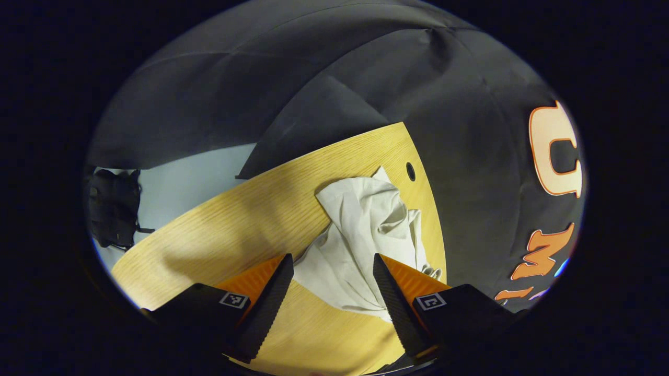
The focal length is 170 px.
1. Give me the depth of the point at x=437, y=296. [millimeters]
61 mm
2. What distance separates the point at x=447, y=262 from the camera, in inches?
14.5 in
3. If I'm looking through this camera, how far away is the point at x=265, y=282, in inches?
3.4 in
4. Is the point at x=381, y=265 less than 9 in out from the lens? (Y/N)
Y
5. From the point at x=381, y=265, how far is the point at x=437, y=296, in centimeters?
6.2 cm
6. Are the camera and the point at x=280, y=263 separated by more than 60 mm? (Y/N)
Y
